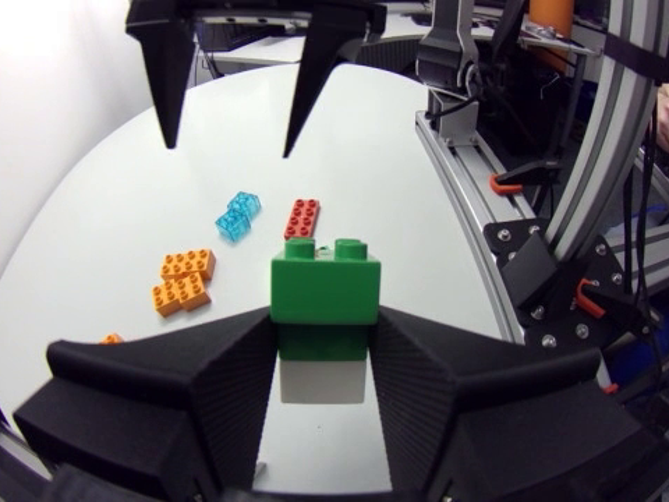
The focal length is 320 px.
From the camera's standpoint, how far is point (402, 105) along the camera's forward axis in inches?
22.75

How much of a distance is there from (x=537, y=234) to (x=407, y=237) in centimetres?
16.1

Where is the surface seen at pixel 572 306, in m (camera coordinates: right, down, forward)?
(0.211, 0.053, 0.220)

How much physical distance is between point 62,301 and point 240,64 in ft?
4.380

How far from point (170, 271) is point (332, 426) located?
246 mm

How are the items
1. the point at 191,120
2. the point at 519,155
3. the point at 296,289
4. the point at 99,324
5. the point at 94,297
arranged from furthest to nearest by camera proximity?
the point at 519,155 > the point at 191,120 > the point at 94,297 > the point at 99,324 > the point at 296,289

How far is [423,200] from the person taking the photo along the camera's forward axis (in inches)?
15.51

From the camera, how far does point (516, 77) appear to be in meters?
1.248

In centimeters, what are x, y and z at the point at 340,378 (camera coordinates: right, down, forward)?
(0.3, 4.6, 10.9)

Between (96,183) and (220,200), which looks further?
(96,183)

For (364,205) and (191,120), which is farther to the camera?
(191,120)

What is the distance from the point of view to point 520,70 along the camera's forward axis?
121.6cm

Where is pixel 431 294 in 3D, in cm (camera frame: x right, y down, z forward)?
(9.7, 4.5, 30.6)

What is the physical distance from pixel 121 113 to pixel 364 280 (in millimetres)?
1200

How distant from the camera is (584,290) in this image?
8.84 inches

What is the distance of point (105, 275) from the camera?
14.40 inches

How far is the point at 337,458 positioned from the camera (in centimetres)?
21.7

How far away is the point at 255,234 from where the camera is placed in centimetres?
38.6

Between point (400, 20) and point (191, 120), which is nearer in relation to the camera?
point (191, 120)

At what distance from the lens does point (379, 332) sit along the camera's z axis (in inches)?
3.68

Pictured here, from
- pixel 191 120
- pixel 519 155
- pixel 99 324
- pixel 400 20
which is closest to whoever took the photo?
pixel 99 324

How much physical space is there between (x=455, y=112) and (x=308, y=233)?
0.850 feet

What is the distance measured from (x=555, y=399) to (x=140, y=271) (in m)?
0.439
